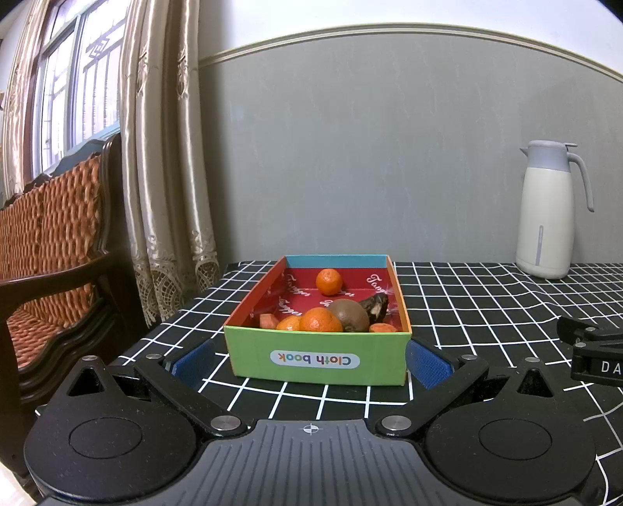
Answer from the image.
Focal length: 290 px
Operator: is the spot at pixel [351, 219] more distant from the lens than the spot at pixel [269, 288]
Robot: yes
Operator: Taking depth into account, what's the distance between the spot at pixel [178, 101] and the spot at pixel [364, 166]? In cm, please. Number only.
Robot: 47.1
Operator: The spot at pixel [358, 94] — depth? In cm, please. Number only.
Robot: 54.4
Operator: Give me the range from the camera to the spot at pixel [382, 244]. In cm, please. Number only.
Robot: 62.9
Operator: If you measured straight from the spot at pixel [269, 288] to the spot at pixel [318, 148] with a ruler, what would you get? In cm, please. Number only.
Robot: 37.0
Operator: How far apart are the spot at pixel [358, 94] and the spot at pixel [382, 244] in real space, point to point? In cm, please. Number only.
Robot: 33.9
